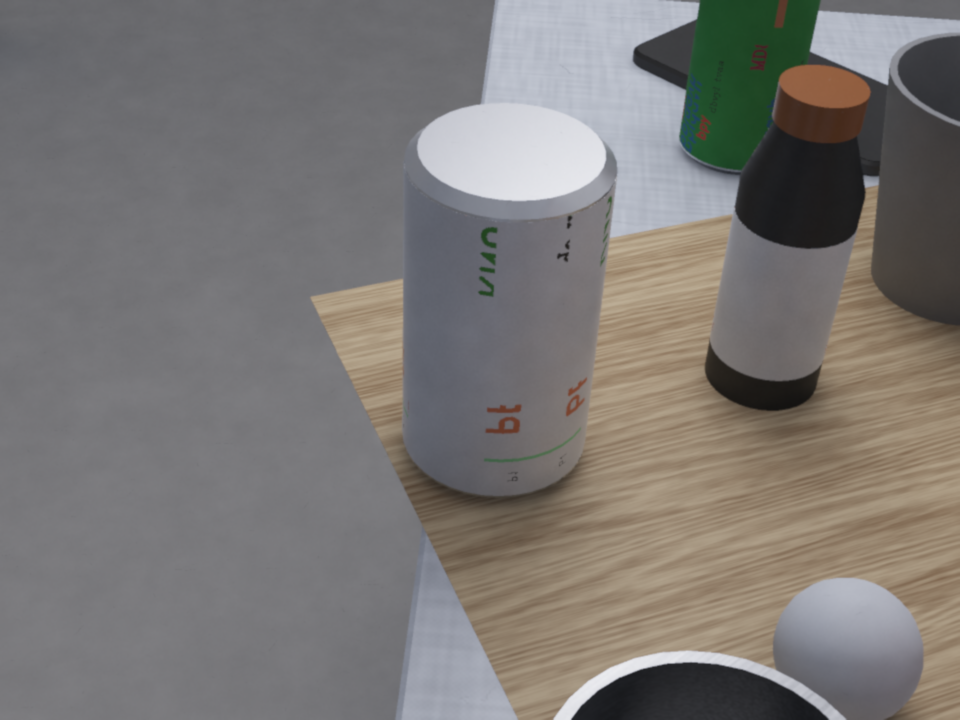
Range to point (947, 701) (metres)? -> 0.41 m
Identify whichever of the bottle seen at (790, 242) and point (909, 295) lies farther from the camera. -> point (909, 295)
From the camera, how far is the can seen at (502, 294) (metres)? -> 0.41 m
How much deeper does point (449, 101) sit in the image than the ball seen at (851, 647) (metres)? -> 1.71 m
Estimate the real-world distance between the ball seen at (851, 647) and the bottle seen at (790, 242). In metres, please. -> 0.15 m
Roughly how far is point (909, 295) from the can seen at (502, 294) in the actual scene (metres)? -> 0.23 m
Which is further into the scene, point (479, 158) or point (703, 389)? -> point (703, 389)
